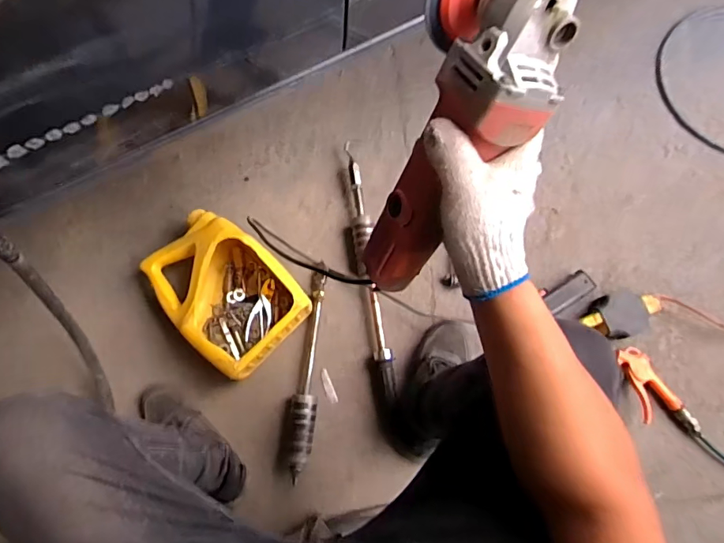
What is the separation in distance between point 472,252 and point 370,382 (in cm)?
58.5

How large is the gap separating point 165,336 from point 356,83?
67.3cm

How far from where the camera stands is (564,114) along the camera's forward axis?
1.031 m

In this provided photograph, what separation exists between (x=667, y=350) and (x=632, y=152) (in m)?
0.420

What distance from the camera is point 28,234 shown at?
921 mm

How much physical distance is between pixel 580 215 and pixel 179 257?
810mm

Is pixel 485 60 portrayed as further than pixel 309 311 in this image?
No

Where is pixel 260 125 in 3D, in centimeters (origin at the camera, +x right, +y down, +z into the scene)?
(-22.0, -31.4, 99.8)

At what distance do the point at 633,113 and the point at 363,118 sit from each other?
59.1cm

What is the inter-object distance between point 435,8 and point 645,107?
3.125 feet

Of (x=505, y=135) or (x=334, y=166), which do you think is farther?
(x=334, y=166)

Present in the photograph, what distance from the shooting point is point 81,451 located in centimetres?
43.0

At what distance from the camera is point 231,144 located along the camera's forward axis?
982mm

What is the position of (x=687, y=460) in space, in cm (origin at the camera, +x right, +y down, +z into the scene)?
(58.3, 34.1, 86.1)

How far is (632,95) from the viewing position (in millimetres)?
1062

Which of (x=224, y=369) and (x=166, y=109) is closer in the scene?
(x=224, y=369)

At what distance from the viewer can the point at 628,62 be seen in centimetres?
106.1

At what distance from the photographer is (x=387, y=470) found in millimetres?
838

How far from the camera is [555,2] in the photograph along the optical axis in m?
0.287

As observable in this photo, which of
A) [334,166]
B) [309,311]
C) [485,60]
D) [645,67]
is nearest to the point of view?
[485,60]

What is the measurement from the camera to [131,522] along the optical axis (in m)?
0.429

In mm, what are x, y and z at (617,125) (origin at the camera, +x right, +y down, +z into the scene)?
(549, -316, 1040)

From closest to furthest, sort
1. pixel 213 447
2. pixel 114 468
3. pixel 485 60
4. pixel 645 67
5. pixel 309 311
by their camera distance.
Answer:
pixel 485 60 → pixel 114 468 → pixel 213 447 → pixel 309 311 → pixel 645 67
